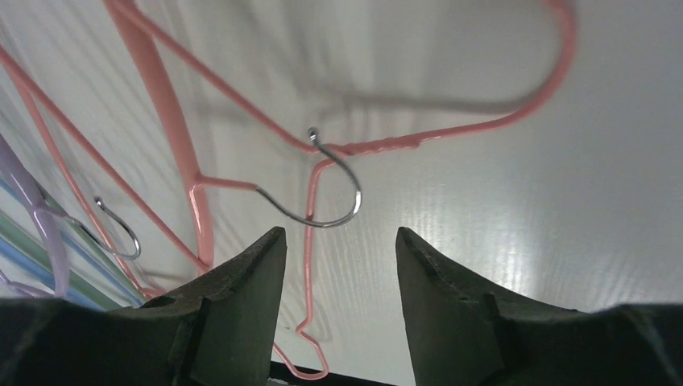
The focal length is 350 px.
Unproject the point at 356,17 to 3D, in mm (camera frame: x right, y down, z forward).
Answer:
(4, -65, 127)

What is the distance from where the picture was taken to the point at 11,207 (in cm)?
28.8

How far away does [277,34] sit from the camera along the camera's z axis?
13.8 cm

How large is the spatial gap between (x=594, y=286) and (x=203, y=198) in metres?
0.224

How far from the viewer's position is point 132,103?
0.595 ft

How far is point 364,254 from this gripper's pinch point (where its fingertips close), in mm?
63

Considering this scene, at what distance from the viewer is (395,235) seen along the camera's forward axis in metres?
0.191

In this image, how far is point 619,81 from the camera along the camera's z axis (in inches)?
4.61

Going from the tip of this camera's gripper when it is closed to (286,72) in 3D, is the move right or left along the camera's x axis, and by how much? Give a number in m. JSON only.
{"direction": "left", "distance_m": 0.023}

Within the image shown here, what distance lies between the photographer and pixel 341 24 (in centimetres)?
13.0

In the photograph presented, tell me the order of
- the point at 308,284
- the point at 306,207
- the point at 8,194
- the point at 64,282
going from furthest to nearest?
1. the point at 64,282
2. the point at 8,194
3. the point at 308,284
4. the point at 306,207

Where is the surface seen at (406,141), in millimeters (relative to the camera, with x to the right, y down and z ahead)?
(27, -23, 153)

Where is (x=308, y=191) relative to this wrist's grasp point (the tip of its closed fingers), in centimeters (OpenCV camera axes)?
(-1.7, -1.8, 3.8)

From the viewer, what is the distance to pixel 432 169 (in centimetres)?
15.8

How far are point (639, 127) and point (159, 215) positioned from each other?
0.265 meters

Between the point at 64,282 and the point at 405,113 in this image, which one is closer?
the point at 405,113

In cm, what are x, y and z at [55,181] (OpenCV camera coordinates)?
(-20.7, -0.9, 24.7)

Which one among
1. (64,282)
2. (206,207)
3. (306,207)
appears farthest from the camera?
(64,282)

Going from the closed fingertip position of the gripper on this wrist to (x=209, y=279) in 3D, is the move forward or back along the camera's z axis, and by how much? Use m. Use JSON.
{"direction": "back", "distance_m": 0.059}

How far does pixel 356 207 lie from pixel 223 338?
120 mm

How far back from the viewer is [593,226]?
0.155 meters

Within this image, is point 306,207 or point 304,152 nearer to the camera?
point 304,152

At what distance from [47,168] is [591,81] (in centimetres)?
31.7

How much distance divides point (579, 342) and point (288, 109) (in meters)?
0.141

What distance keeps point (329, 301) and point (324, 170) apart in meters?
0.116

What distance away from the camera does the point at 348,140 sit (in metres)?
0.161

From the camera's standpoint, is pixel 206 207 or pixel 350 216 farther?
pixel 206 207
